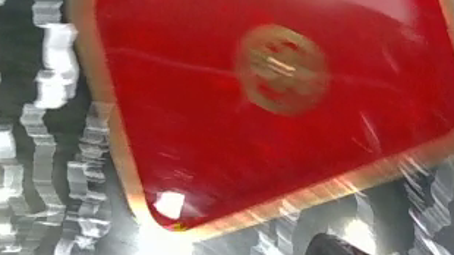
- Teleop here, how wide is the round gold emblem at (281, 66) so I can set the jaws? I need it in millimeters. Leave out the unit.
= 60
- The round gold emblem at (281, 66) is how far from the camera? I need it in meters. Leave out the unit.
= 0.371
